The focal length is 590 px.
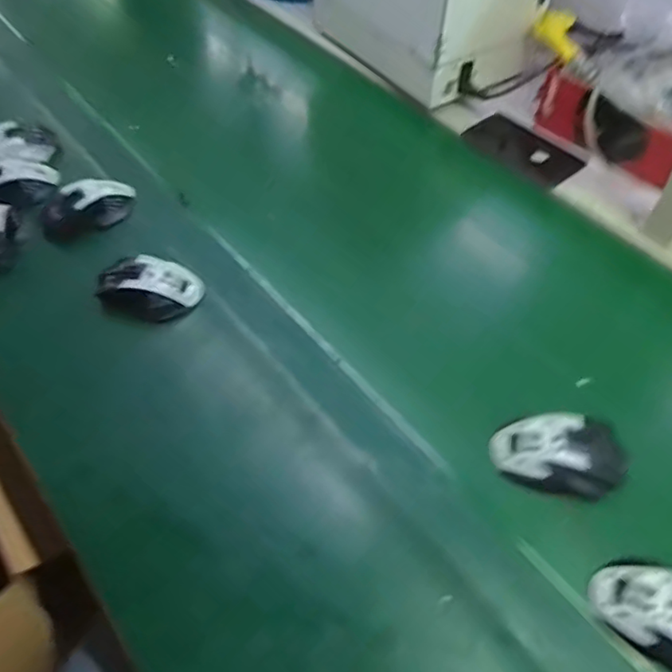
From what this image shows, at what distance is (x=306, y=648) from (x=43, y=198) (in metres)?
0.618

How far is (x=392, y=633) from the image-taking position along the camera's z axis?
0.466 metres

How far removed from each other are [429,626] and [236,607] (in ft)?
0.509

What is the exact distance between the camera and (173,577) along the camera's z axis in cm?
47.6

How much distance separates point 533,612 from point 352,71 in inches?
35.22

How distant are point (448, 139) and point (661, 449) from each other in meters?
0.544

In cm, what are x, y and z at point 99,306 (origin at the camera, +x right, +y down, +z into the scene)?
(-25.7, -3.3, 63.9)

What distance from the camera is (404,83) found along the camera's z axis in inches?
34.72

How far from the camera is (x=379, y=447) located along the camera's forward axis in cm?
55.4

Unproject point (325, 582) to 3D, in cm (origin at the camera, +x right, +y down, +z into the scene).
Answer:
(-0.9, 20.4, 48.6)

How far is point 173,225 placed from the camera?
0.746 metres

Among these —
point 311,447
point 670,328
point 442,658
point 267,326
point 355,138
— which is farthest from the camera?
point 355,138

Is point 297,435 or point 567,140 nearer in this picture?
point 297,435

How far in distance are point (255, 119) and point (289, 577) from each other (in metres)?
1.114

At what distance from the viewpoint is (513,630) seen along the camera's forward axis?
0.467m

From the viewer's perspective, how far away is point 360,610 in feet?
1.560

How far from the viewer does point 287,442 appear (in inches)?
21.92

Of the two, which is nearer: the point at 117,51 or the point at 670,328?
the point at 670,328

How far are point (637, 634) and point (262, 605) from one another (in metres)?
0.293

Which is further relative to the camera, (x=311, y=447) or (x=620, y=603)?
(x=311, y=447)

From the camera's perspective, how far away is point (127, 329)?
62.7 cm

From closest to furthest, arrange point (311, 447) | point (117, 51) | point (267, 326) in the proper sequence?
1. point (311, 447)
2. point (267, 326)
3. point (117, 51)

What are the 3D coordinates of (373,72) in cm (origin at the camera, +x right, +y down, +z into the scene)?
(6.2, -43.0, 95.4)
